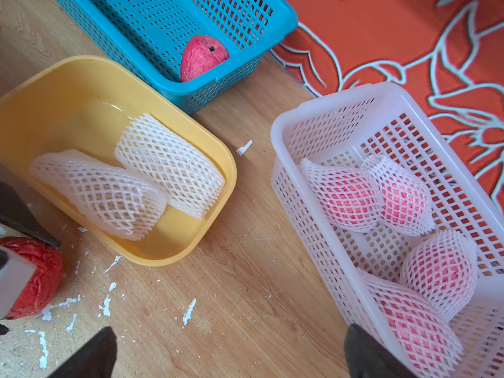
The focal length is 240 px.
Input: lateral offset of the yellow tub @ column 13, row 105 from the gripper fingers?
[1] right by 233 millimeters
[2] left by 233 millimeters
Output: 2
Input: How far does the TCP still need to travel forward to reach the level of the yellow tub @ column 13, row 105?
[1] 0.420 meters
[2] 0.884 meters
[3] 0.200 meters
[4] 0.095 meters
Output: 3
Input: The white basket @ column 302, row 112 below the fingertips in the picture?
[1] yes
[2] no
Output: 2
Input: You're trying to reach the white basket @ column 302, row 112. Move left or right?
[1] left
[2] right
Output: 2
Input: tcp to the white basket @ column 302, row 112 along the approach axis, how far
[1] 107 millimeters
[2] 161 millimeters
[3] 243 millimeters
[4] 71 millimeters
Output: 3
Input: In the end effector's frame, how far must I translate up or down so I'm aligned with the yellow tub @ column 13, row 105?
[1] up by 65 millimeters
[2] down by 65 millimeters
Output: 1
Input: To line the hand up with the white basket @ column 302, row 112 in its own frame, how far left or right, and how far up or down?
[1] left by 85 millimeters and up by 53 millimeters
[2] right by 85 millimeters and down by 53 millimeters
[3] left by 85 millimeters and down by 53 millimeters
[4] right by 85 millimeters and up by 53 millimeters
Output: 4
